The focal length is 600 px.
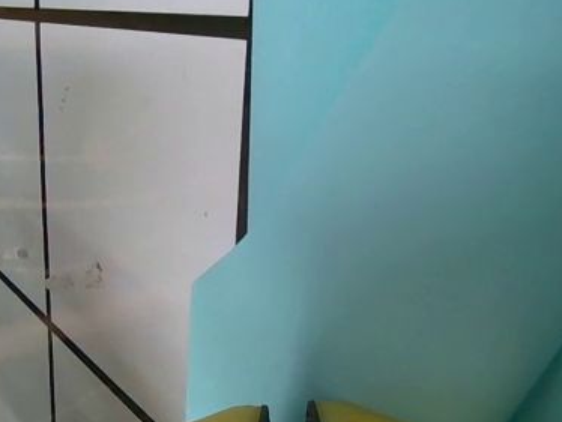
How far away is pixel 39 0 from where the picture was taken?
0.170 metres

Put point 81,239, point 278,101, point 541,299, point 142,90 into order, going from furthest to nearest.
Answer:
point 81,239 > point 142,90 > point 278,101 > point 541,299

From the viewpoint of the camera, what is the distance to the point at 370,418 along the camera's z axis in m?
0.081

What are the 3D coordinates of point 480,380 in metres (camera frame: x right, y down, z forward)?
(0.025, 0.021, 0.073)

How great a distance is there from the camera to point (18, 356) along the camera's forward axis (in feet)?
0.761

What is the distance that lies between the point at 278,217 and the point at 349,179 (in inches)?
0.69

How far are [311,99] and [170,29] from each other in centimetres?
4.4

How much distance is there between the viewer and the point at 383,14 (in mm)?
81

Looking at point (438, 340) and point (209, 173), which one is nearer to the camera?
point (438, 340)

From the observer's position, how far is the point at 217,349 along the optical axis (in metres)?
0.118

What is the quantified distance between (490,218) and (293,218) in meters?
0.033

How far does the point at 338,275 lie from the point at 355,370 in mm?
14

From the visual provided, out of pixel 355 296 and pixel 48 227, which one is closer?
pixel 355 296

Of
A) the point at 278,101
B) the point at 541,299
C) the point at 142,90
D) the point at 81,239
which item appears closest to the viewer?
the point at 541,299

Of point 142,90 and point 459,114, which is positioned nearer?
point 459,114

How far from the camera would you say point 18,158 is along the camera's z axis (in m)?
0.201

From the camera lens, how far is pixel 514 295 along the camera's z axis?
6.9 centimetres

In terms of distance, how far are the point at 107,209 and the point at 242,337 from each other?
6.5 cm

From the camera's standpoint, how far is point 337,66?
0.089m

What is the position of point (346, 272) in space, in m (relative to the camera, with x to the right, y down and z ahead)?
(0.009, 0.009, 0.085)

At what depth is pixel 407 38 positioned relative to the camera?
75 mm

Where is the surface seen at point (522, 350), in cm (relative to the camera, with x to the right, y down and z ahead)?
(2.8, 1.7, 7.0)

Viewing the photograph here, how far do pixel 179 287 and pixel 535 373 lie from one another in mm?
83
